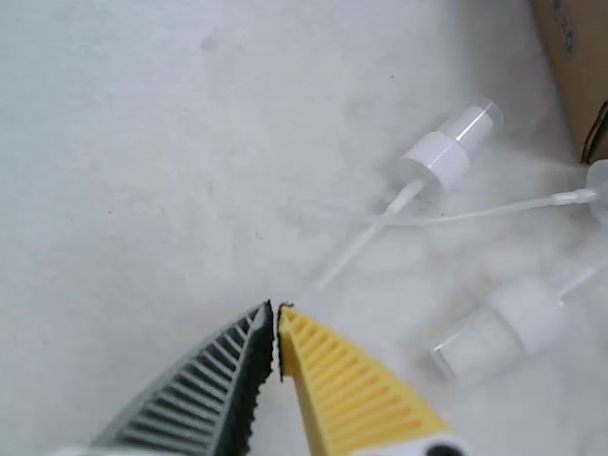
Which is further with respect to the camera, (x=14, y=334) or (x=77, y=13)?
(x=77, y=13)

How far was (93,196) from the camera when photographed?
236mm

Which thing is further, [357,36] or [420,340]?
[357,36]

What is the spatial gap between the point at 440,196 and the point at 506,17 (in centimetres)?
10.5

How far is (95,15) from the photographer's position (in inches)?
11.62

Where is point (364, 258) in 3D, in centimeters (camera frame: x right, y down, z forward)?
(2.4, 1.2, 18.1)

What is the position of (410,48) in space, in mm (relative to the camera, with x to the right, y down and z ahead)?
(52, -88, 220)

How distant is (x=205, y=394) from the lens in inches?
3.65

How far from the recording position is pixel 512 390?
146mm

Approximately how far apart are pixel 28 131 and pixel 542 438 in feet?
0.984

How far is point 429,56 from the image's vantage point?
215 millimetres

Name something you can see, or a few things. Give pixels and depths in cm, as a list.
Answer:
- white tabletop (134, 140): 24.4 cm

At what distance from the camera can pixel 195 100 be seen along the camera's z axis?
0.798 ft

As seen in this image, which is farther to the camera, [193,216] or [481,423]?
[193,216]

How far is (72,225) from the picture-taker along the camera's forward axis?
0.762 ft

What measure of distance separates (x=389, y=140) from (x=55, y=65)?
0.735ft

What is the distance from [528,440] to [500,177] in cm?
9.7

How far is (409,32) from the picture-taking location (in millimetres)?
224
